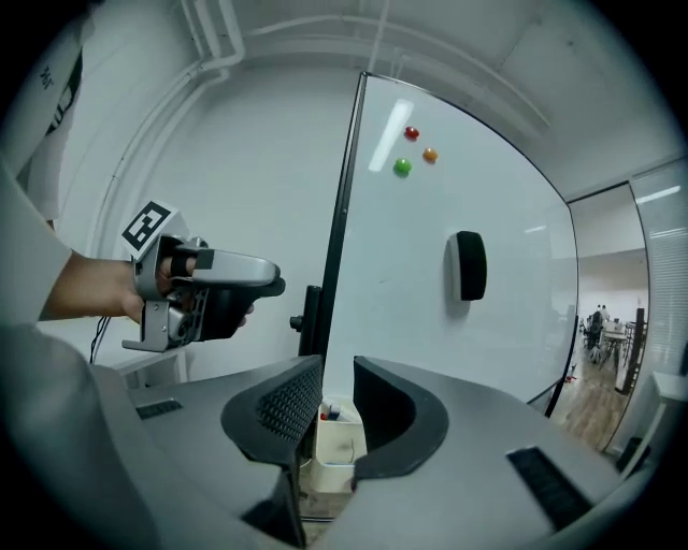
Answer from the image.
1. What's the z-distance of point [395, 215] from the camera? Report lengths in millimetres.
249 mm.
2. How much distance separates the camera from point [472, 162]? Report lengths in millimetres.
280 mm.
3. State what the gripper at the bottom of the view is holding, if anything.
Nothing; its jaws are open.
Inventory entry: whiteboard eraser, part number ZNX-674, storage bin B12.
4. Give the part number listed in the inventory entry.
The listed part number is ZNX-674.
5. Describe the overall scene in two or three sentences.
A wide-angle view shows an indoor room with white walls, pipes running along the ceiling and a large whiteboard with a few items on it. At the left, a person's hand holds a grey and black device with a black-and-white square marker attached. At the right, an opening leads to another area with a wooden-looking floor.
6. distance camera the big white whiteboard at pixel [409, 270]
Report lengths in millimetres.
248 mm.
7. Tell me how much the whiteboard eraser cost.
I can't tell its price from the photo.
